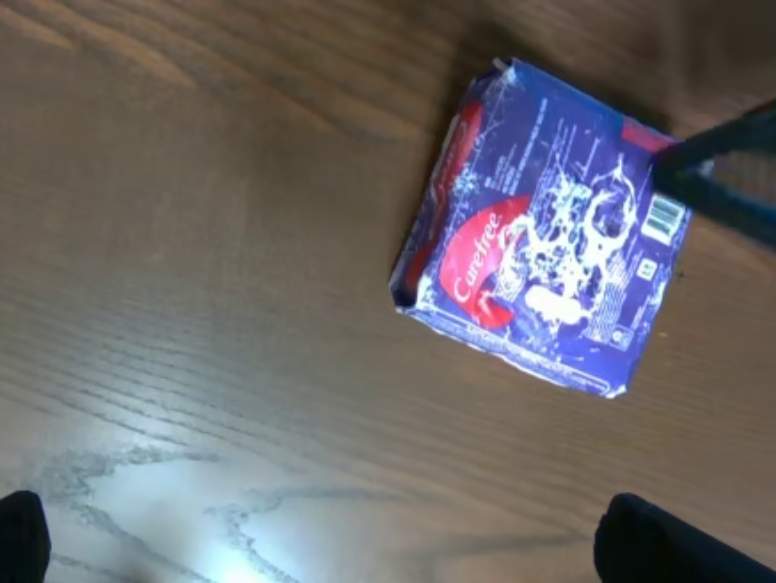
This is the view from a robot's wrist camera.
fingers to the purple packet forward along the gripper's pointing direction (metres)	0.175
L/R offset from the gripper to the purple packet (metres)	0.097 right
